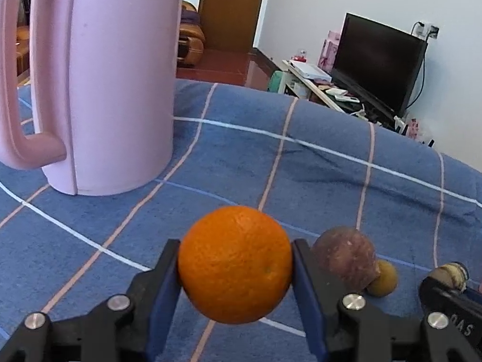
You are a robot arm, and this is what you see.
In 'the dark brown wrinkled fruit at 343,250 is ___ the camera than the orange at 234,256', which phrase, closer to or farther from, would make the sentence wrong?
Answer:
closer to
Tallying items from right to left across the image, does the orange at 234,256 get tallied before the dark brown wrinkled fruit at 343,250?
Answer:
no
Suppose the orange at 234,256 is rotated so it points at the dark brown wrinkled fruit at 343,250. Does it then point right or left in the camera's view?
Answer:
right
